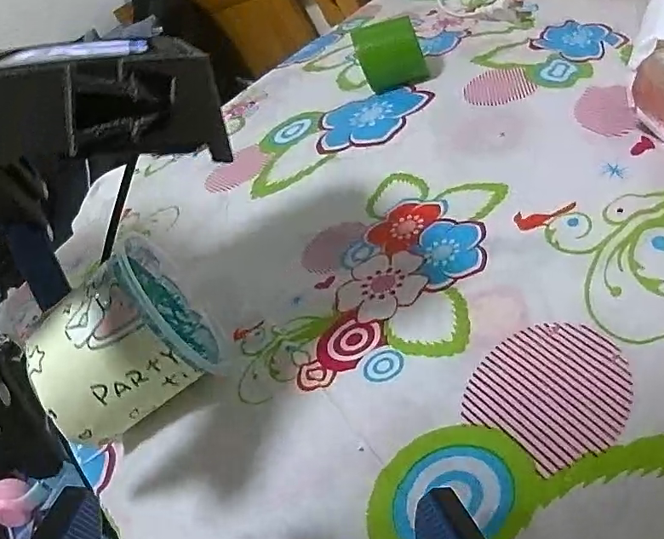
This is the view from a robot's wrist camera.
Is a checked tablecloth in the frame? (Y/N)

N.

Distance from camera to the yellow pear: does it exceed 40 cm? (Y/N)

No yellow pear visible.

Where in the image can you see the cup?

[125, 358]

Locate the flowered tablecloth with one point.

[517, 307]

